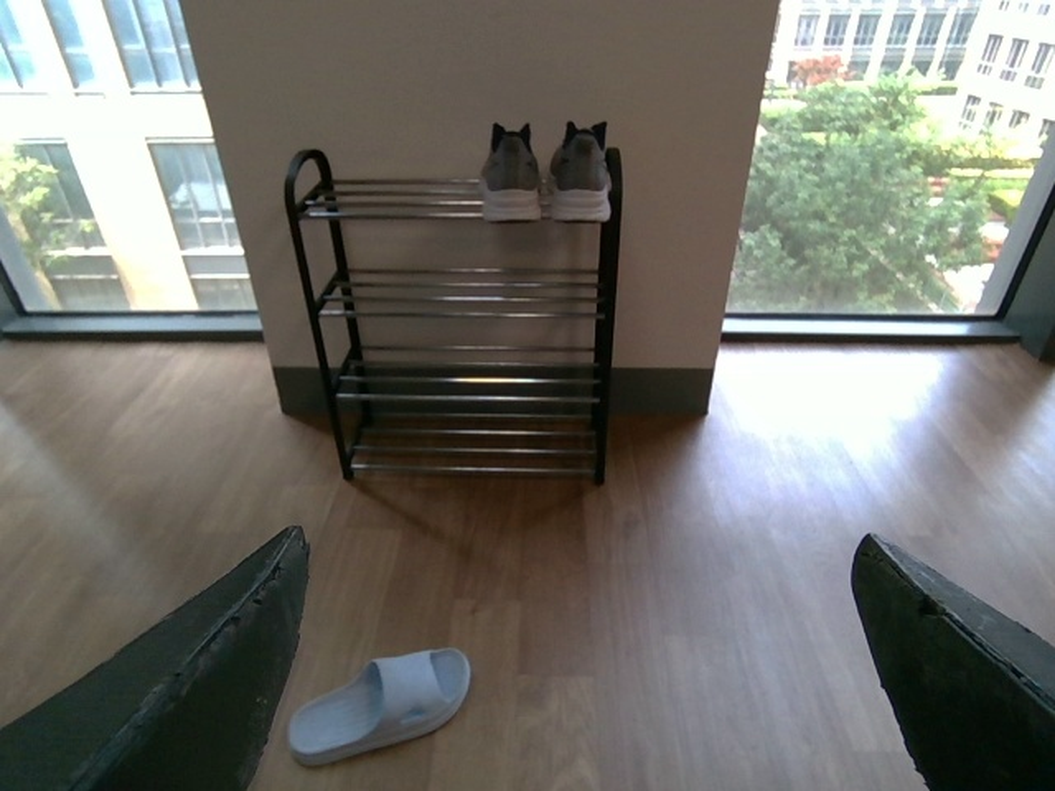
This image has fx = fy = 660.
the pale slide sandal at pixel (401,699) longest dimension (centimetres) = 22.1
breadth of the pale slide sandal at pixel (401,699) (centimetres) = 9.6
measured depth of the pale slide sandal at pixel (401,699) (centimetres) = 77.9
